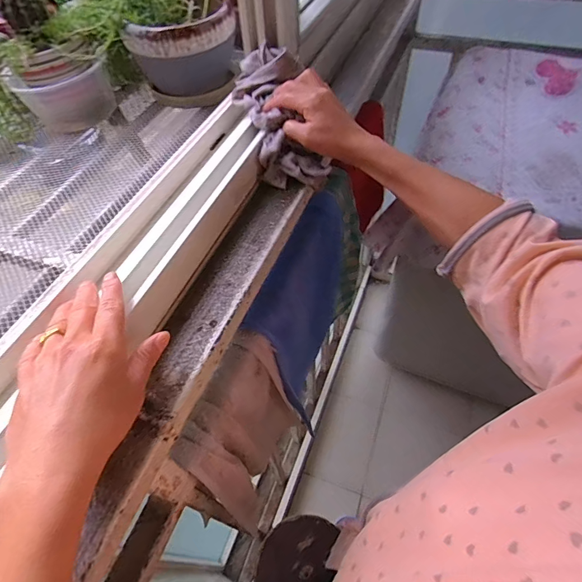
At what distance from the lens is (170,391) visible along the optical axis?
1.004 feet

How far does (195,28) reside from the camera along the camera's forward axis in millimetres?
537

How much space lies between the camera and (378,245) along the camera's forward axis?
100.6 cm

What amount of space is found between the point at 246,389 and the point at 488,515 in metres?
0.295

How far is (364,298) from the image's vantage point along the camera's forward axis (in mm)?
1659

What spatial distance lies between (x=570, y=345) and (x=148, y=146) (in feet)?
1.880

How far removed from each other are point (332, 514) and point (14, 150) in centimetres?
127.2

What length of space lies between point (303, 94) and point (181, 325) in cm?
28.0

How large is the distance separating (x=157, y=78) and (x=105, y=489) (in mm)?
611

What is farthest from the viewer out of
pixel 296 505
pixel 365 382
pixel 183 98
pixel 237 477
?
pixel 365 382

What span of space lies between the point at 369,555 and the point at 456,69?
104.2 centimetres

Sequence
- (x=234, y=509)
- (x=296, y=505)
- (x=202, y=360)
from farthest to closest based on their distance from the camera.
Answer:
(x=296, y=505), (x=234, y=509), (x=202, y=360)

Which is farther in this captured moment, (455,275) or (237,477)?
(237,477)

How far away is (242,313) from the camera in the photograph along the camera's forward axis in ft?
1.199

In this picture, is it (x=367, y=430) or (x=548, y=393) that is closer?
(x=548, y=393)

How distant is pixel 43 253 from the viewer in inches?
17.62

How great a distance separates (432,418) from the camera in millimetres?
1310

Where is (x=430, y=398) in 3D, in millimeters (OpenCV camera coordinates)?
(486, 373, 1333)

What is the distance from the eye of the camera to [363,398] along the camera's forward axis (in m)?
1.398

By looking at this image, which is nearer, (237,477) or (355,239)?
(237,477)

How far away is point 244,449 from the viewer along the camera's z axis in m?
0.475

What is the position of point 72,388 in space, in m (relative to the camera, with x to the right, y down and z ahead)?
(-0.130, 0.058, 0.227)

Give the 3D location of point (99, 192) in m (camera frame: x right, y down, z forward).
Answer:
(-0.257, -0.132, 0.515)
